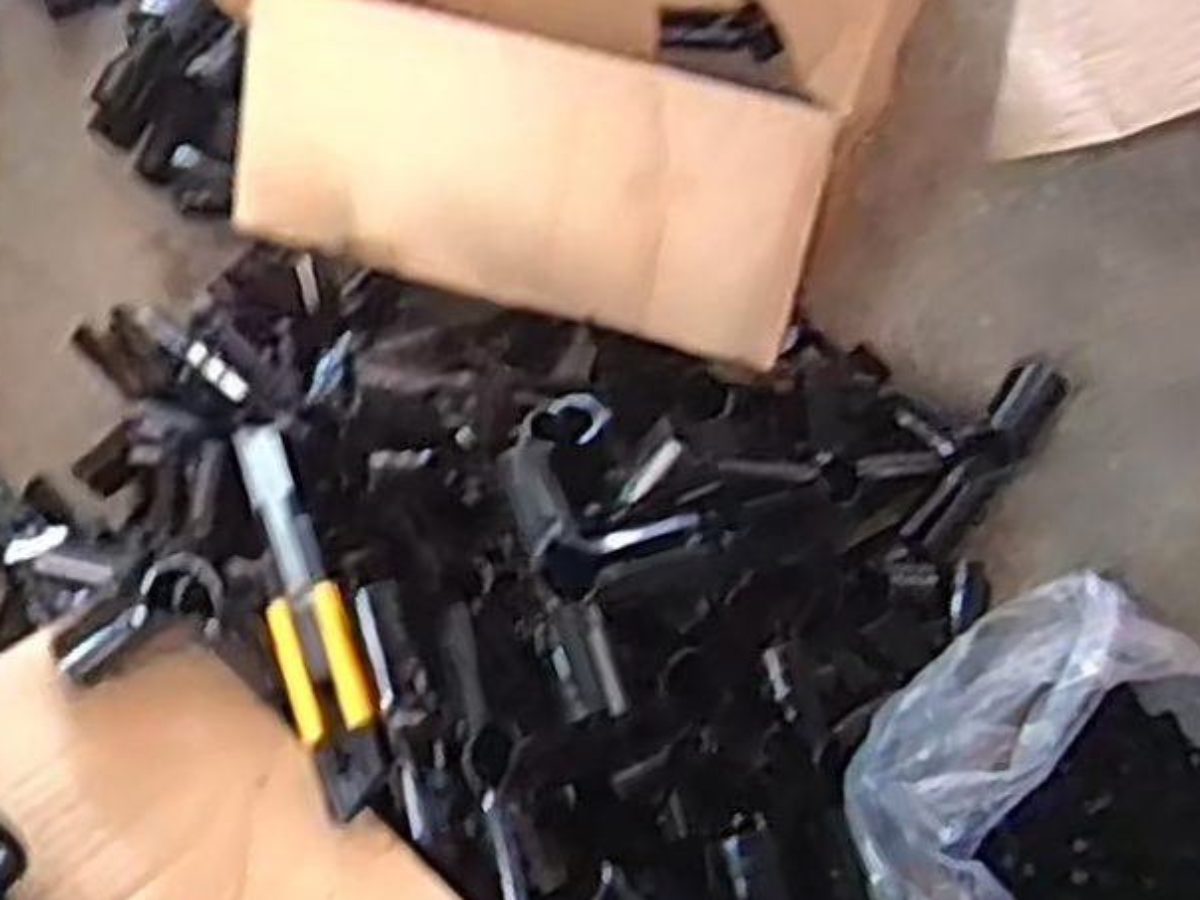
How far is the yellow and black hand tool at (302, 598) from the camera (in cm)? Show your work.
Opposite edges: (241, 426), (367, 806)
Real span across the view ≈ 18.1 cm
Span in pixels = √((367 − 241)² + (806 − 426)²) = 400 px
Focal length ≈ 1440 px
Depth = focal length × real span / span in pixels = 1440 × 18.1 / 400 = 65.2 cm
